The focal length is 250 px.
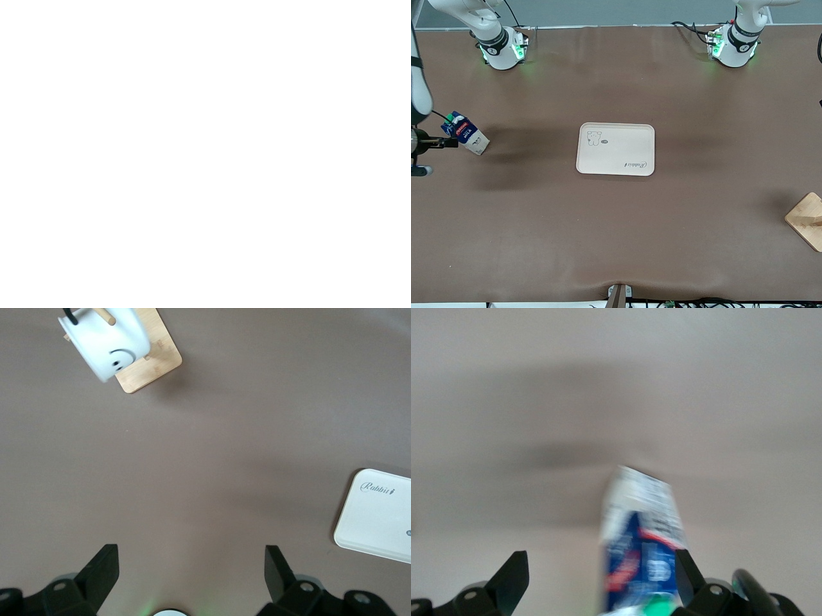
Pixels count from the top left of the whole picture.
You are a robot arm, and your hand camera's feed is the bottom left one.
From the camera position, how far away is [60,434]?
63.3 centimetres

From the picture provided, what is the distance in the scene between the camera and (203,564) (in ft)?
2.249

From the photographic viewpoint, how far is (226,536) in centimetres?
66.9

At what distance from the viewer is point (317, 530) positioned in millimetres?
661

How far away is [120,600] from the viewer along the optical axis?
0.711m

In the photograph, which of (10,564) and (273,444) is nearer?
(273,444)

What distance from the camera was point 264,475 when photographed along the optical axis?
25.15 inches

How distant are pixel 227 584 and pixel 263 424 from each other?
450 mm

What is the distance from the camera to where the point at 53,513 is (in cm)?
67.0

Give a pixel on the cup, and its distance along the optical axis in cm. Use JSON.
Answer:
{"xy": [103, 346], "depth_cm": 31.7}

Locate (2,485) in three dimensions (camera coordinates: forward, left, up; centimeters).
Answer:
(65.9, 54.9, -5.5)

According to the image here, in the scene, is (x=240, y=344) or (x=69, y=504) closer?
(x=240, y=344)

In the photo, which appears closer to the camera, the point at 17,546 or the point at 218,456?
the point at 218,456

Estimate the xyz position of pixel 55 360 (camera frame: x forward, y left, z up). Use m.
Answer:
(0.603, 0.372, 0.254)

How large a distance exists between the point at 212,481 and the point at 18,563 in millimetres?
600

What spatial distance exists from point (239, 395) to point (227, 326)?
0.522 feet

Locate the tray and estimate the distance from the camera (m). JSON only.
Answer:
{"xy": [375, 515], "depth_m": 0.644}

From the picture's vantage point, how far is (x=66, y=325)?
307mm

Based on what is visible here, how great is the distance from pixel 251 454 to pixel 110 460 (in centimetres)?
36.3
